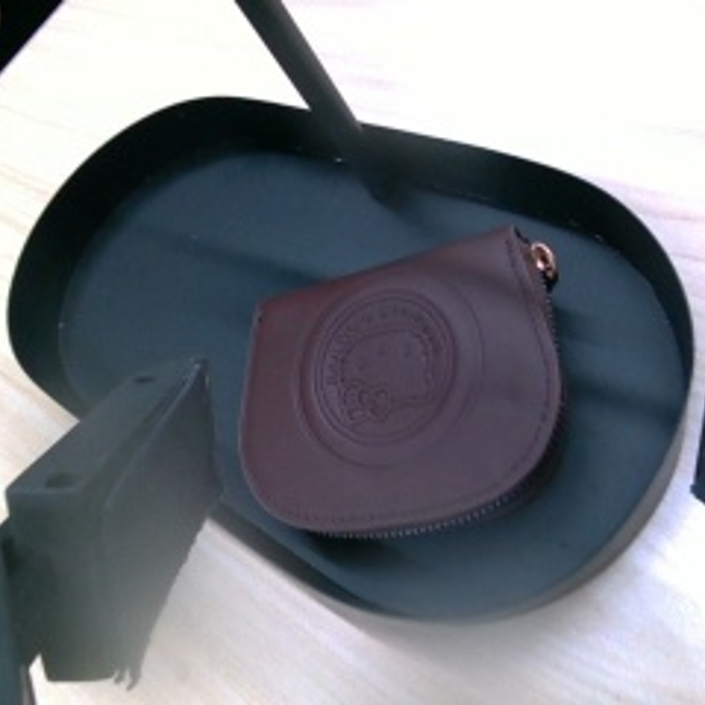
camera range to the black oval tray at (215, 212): 30.5cm.
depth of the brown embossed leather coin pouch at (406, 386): 19.0cm.
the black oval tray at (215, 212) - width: 16.4cm.
